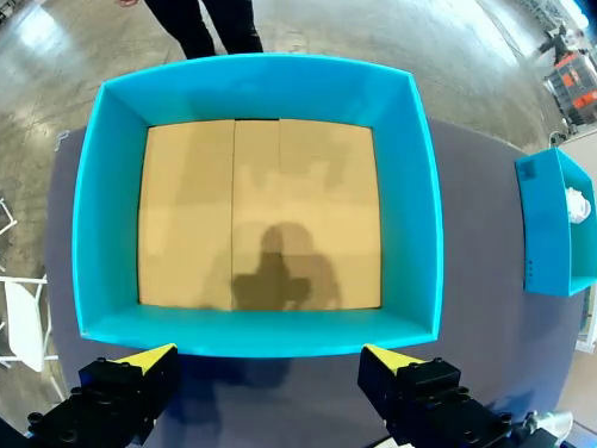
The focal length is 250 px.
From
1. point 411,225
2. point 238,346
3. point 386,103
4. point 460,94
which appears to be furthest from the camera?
point 460,94

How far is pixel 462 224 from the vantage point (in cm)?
38.3

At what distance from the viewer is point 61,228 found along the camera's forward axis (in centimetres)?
29.8

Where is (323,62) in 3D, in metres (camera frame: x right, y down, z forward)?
(0.032, -0.179, 0.237)

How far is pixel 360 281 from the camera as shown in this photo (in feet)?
1.128

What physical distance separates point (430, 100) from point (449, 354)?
1453 mm

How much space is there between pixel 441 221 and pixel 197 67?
304mm

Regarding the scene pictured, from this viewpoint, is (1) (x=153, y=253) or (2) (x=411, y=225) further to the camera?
(1) (x=153, y=253)

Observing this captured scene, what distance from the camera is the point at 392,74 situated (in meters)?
0.243

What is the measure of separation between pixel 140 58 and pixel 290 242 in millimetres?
1670

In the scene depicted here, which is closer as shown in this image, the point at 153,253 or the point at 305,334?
the point at 305,334

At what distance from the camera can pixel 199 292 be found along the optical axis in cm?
31.6

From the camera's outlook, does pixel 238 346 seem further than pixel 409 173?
No

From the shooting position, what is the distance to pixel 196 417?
29.2 centimetres

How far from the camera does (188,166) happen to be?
334 mm

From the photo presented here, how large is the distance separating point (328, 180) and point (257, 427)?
0.401 metres

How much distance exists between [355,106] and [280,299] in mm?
287

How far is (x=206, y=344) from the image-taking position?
0.627ft

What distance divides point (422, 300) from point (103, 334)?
33.3 cm

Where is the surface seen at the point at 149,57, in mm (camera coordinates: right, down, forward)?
(-879, -1095, 1127)

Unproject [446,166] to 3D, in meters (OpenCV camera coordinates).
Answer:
(0.268, -0.111, 0.393)

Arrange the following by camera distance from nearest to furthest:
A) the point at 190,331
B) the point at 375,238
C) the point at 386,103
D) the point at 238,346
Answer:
the point at 238,346
the point at 190,331
the point at 386,103
the point at 375,238

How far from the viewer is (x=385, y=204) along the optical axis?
342 millimetres
